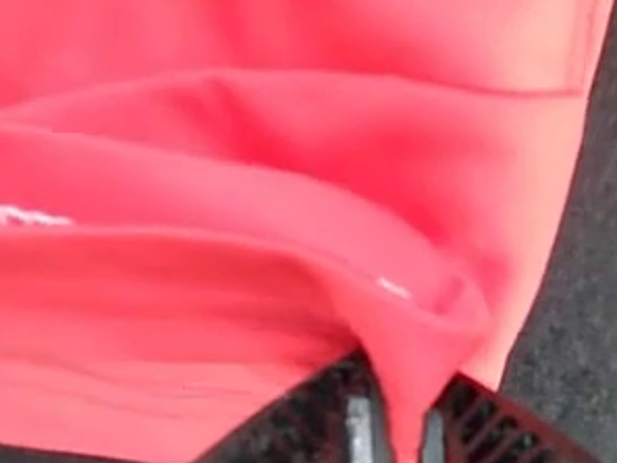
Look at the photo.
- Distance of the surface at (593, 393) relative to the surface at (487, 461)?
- Approximately 6.9 centimeters.
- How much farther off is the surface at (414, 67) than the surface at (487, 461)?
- Approximately 3.3 centimeters.
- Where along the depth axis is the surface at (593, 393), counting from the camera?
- Approximately 16.7 centimeters.
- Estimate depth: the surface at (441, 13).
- Approximately 13.5 centimeters.
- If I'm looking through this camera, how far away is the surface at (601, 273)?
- Approximately 15.9 centimeters.
